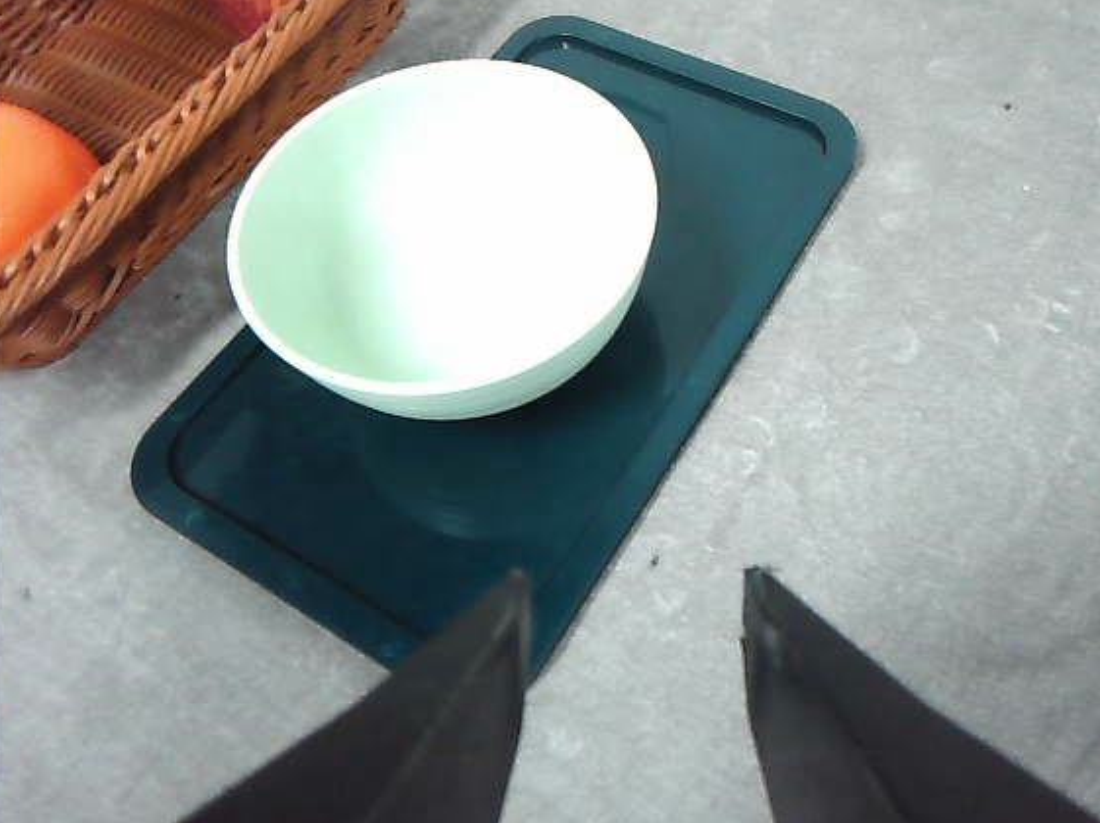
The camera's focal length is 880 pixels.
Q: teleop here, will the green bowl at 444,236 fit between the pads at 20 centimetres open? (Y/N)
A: Y
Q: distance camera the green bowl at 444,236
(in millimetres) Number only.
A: 326
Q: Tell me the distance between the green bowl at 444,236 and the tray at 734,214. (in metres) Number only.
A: 0.110
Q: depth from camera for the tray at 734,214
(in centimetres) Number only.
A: 34.2
